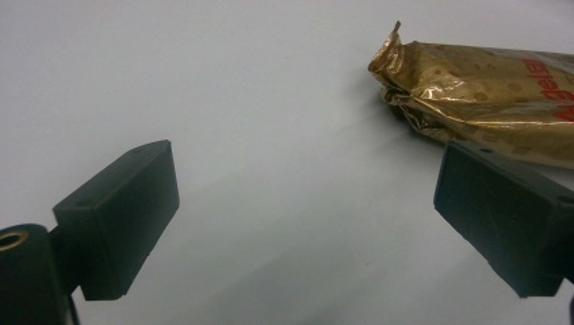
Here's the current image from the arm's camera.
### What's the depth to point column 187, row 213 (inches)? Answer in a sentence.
The distance between the lens and point column 187, row 213 is 5.7 in.

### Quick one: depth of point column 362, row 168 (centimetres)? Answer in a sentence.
Point column 362, row 168 sits 15.7 cm from the camera.

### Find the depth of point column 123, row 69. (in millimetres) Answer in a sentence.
Point column 123, row 69 sits 216 mm from the camera.

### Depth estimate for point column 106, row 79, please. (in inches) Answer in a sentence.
Point column 106, row 79 sits 8.3 in from the camera.

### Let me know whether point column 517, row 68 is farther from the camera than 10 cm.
yes

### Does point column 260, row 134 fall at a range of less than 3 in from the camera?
no

